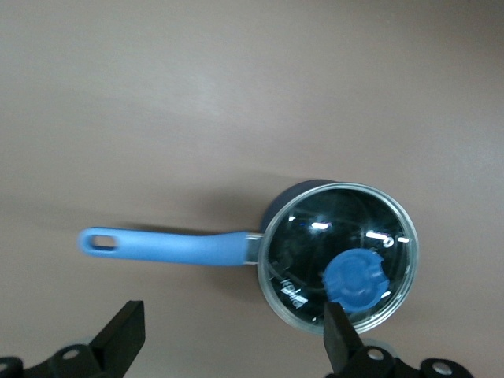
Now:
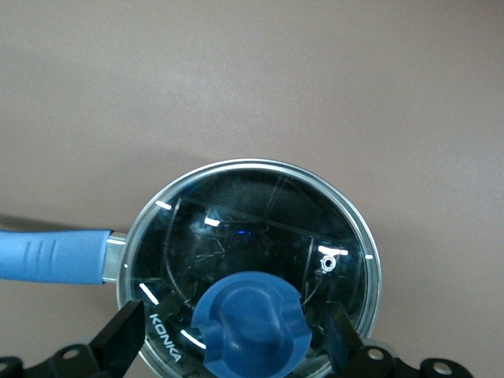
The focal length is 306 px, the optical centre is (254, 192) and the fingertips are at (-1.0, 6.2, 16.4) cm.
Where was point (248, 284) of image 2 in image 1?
[351, 256]
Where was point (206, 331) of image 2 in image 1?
[329, 283]
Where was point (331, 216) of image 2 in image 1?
[380, 213]
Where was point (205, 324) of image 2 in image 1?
[329, 280]
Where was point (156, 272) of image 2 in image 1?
[277, 256]
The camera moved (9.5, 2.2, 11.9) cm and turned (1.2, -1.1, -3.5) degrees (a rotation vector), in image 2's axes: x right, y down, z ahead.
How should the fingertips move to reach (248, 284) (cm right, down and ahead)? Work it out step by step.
Same point in image 1: (351, 256)
Lens distortion: small
With the camera's turn undone = (351, 256) rotated by (-1.2, 1.1, 3.5) degrees = (354, 269)
Disparity in x = 354 − 248 = 106 px
Pixels from centre = 354 − 254 = 100 px
Depth = (focal length × move right − pixels from centre × move ahead) / disparity = (306 × 9.5 − 100 × 11.9) / 106 = (2907 − 1190) / 106 = 1717 / 106 = 16.2 cm
Right of the camera = (x − centre x) × depth / focal length = (248 − 254) × 16.2 / 306 = -0.3 cm
Down from the camera = (y − centre y) × depth / focal length = (284 − 192) × 16.2 / 306 = 4.9 cm
Offset = (right, down, depth) − fingertips = (-0.3, 4.9, 16.2) − (-1.0, 6.2, 16.4) = (0.7, -1.3, -0.2) cm
Between the fingers? maybe
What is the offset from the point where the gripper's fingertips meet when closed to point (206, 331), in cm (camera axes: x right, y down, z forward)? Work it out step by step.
Same point in image 1: (329, 283)
Lens distortion: small
With the camera's turn undone = (329, 283) rotated by (-1.2, 1.1, 3.5) degrees = (330, 295)
Disparity in x = 330 − 206 = 124 px
Pixels from centre = 330 − 254 = 76 px
Depth = (focal length × move right − pixels from centre × move ahead) / disparity = (306 × 9.5 − 76 × 11.9) / 124 = (2907 − 904.4) / 124 = 2002.6 / 124 = 16.1 cm
Right of the camera = (x − centre x) × depth / focal length = (206 − 254) × 16.1 / 306 = -2.5 cm
Down from the camera = (y − centre y) × depth / focal length = (331 − 192) × 16.1 / 306 = 7.3 cm
Offset = (right, down, depth) − fingertips = (-2.5, 7.3, 16.1) − (-1.0, 6.2, 16.4) = (-1.5, 1.1, -0.3) cm
Between the fingers? maybe
